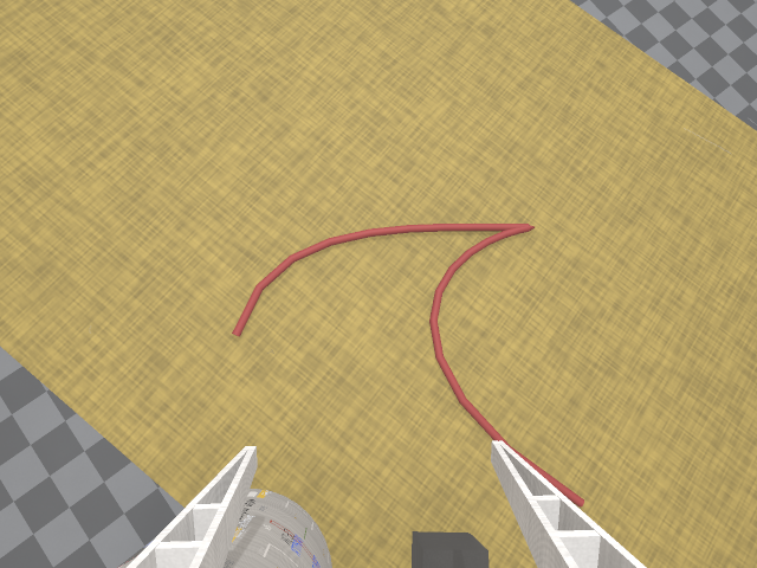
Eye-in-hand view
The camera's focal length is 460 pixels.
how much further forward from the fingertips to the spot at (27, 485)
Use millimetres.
60 mm.

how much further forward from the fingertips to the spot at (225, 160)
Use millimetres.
130 mm.

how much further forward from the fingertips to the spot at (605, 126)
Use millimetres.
154 mm.

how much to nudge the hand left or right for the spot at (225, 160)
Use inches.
2.9 in to the left.

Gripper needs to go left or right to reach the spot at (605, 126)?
Right.

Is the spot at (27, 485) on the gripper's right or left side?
Left.

